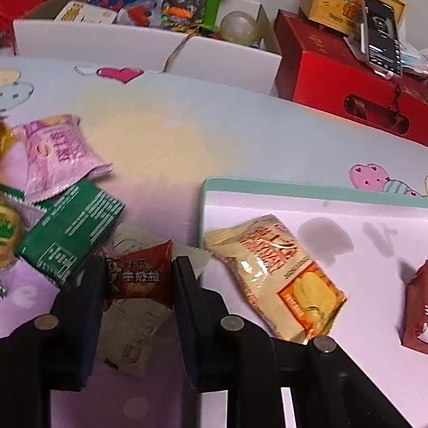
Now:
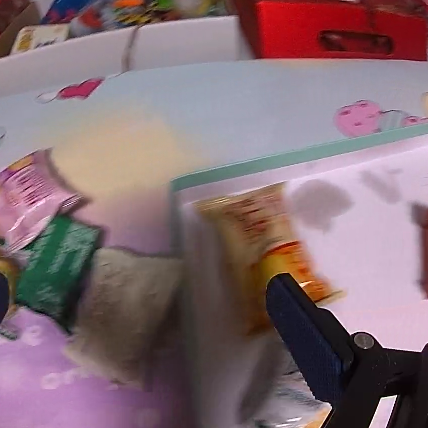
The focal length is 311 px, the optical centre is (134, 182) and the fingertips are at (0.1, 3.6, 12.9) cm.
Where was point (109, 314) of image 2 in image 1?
[123, 290]
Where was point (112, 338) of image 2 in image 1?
[119, 316]
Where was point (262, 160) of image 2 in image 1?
[286, 185]
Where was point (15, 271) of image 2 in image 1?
[21, 224]
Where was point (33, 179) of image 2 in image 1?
[66, 137]
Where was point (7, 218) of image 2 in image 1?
[24, 170]
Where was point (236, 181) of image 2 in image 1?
[259, 197]
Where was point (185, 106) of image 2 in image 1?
[219, 119]
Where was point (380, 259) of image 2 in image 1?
[369, 301]
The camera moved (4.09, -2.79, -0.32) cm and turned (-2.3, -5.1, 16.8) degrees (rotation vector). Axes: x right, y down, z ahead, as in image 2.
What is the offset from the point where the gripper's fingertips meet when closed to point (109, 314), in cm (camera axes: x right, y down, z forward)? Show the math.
Match in image 1: (123, 290)
Lens distortion: large, but it has little effect on this depth
Without the rotation = (123, 290) rotated by (2.3, 5.1, -16.8) degrees = (180, 271)
Shift in x = 180 − 109 = 71 px
Pixels from centre = 180 − 134 = 46 px
Depth = (focal length × move right − pixels from centre × move ahead) / shift = (311 × 4.09 − 46 × (-0.32)) / 71 = (1271.99 − (-14.72)) / 71 = 1286.71 / 71 = 18.1 cm
Right of the camera ≈ -1.5 cm
Down from the camera ≈ 8.1 cm
From the fingertips = (right, down, depth) − fingertips = (-1.5, 8.1, 18.1) − (0.1, 3.6, 12.9) = (-1.6, 4.5, 5.2) cm
Between the fingers? no
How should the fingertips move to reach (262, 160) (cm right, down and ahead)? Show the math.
Match in image 1: (286, 185)
Lens distortion: too large to triangulate
Estimated depth ≈ 21.4 cm
Right of the camera ≈ 9.4 cm
Down from the camera ≈ -1.7 cm
From the fingertips = (right, down, depth) − fingertips = (9.4, -1.7, 21.4) − (0.1, 3.6, 12.9) = (9.3, -5.3, 8.5) cm
Between the fingers? no
